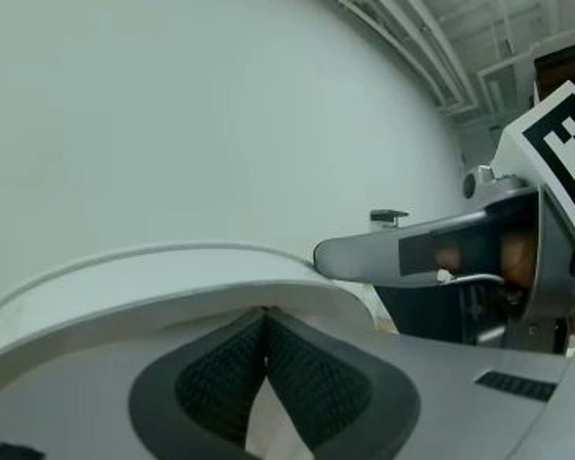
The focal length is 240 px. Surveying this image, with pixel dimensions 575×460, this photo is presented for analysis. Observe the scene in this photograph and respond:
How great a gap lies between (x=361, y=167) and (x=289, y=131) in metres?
0.50

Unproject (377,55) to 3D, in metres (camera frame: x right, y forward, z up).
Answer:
(0.764, 1.570, 1.366)

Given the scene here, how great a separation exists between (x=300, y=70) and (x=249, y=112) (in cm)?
42.8

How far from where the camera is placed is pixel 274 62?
2.822ft

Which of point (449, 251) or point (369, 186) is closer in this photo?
point (449, 251)

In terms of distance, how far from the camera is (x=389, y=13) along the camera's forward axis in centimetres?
135.0

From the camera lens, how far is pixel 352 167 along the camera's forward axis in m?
1.15

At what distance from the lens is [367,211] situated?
3.987ft

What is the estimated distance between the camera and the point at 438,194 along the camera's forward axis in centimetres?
209.9

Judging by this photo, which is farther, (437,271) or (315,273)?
(315,273)

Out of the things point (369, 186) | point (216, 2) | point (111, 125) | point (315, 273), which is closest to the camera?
point (315, 273)

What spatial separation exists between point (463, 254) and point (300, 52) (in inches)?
48.25

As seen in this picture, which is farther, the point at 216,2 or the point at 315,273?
the point at 216,2

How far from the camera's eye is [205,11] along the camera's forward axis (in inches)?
25.47

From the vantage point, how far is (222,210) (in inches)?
27.42

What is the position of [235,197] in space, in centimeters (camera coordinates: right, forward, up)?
(-16.1, 72.5, 9.9)

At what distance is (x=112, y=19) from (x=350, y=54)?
1.38 metres

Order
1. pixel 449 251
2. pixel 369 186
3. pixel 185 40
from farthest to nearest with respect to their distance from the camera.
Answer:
pixel 369 186
pixel 185 40
pixel 449 251

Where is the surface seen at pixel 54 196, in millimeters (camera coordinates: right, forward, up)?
(-538, 403, 59)

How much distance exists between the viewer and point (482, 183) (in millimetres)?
138

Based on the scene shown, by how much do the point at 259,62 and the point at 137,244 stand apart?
0.81 metres

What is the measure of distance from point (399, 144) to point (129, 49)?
167.9 centimetres

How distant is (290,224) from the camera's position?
0.87m
